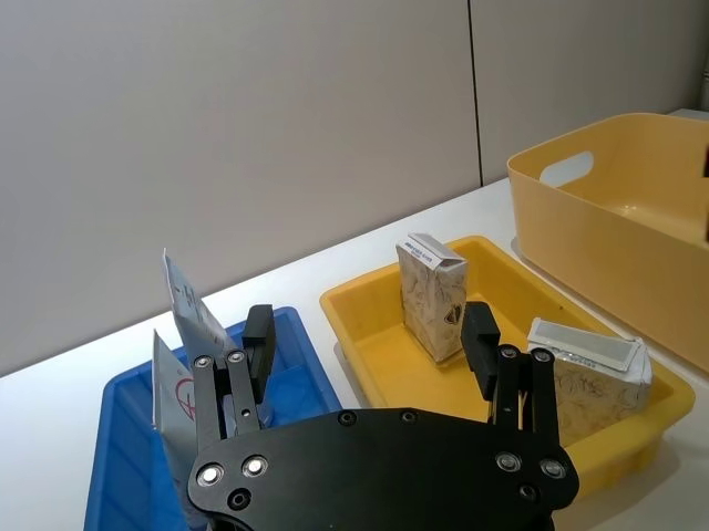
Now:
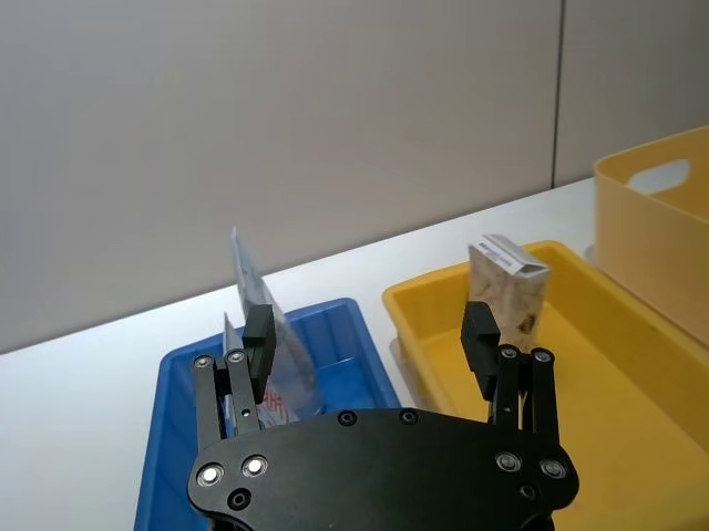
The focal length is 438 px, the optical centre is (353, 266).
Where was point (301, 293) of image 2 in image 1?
[246, 307]
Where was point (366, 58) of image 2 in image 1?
[288, 75]
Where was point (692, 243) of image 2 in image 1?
[591, 228]
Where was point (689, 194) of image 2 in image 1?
[594, 183]
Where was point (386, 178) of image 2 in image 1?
[320, 189]
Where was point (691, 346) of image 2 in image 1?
[594, 319]
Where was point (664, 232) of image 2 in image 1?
[568, 220]
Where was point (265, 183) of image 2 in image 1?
[200, 201]
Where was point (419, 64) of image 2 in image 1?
[341, 78]
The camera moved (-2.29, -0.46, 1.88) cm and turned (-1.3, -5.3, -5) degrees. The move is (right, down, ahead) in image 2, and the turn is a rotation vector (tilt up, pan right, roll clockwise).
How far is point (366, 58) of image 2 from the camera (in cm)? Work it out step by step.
Match in image 1: (288, 75)
Lens distortion: small
Corrected for the turn = (288, 75) rotated by (1.3, 5.3, 5) degrees = (346, 61)
Disparity in x = 346 - 366 = -20 px
Pixels from centre = 346 - 353 = -7 px
Depth = (focal length × move right - pixels from centre × move ahead) / disparity = (438 × (-2.29) - (-7) × 1.88) / (-20) = (-1003.02 - (-13.16)) / (-20) = -989.86 / (-20) = 49.5 cm
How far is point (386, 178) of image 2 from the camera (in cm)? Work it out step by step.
Match in image 1: (320, 189)
Lens distortion: small
Corrected for the turn = (320, 189) rotated by (1.3, 5.3, 5) degrees = (368, 178)
Disparity in x = 368 - 386 = -18 px
Pixels from centre = 368 - 353 = 15 px
Depth = (focal length × move right - pixels from centre × move ahead) / disparity = (438 × (-2.29) - 15 × 1.88) / (-18) = (-1003.02 - 28.2) / (-18) = -1031.22 / (-18) = 57.3 cm
